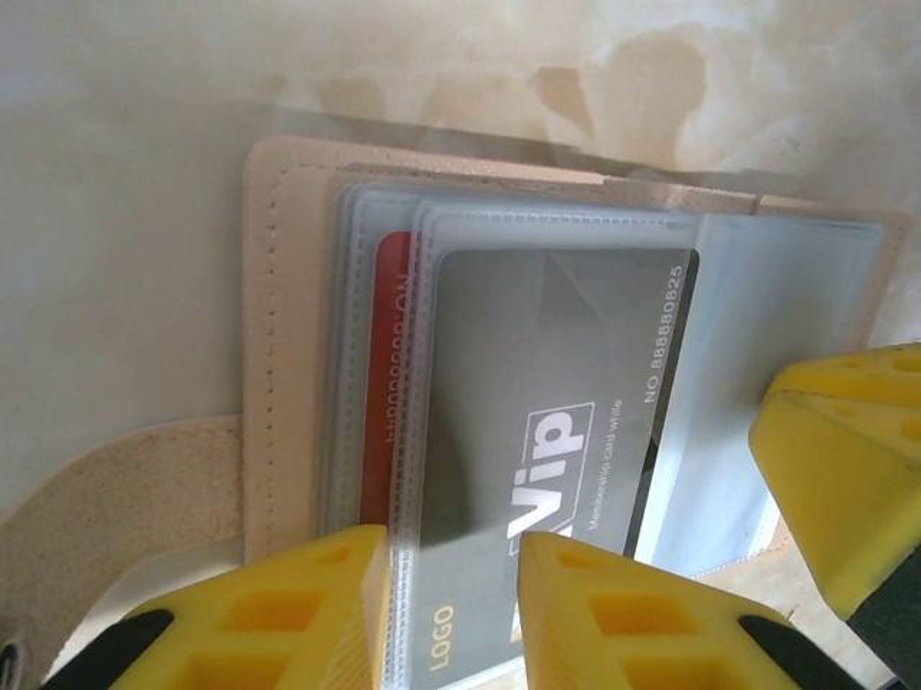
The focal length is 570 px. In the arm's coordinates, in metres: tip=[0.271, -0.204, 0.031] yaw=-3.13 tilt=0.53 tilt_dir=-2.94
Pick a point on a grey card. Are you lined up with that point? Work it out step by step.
Grey card: at (561, 417)
Spot straight below the gripper: (437, 534)
Gap right in the picture ≈ 0.025 m
Gap up in the picture ≈ 0.017 m
Picture right, in the arm's axes = (cos(yaw), sin(yaw)) = (cos(-3.13), sin(-3.13)) = (-1.000, -0.012)
Picture up, in the arm's axes = (-sin(yaw), cos(yaw)) = (0.012, -1.000)
Move = gap right × picture right + gap up × picture up = 0.025 × (-1.000, -0.012) + 0.017 × (0.012, -1.000) = (-0.025, -0.017) m
New position = tip + move = (0.271, -0.204) + (-0.025, -0.017) = (0.246, -0.221) m
Length of the move = √((-0.025)² + (-0.017)²) = 0.030 m
Lined up (within 0.02 m)? 0.030 ≥ 0.02, so no
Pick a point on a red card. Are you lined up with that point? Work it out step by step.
Red card: at (386, 388)
Spot straight below the gripper: (437, 534)
Gap right in the picture ≈ -0.008 m
Gap up in the picture ≈ 0.029 m
Picture right, in the arm's axes = (cos(yaw), sin(yaw)) = (cos(-3.13), sin(-3.13)) = (-1.000, -0.012)
Picture up, in the arm's axes = (-sin(yaw), cos(yaw)) = (0.012, -1.000)
Move = gap right × picture right + gap up × picture up = -0.008 × (-1.000, -0.012) + 0.029 × (0.012, -1.000) = (0.008, -0.029) m
New position = tip + move = (0.271, -0.204) + (0.008, -0.029) = (0.279, -0.233) m
Length of the move = √(0.008² + (-0.029)²) = 0.030 m
Lined up (within 0.02 m)? 0.030 ≥ 0.02, so no
